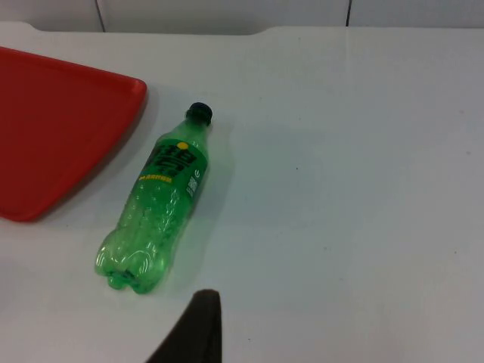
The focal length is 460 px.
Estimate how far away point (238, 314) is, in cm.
41.5
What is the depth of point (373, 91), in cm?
61.6
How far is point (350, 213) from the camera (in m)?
0.484
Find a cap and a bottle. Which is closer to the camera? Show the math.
Cap: at (199, 111), depth ≈ 54.4 cm
Bottle: at (134, 255), depth ≈ 40.5 cm
Comparison: 40.5 < 54.4
Closer: bottle
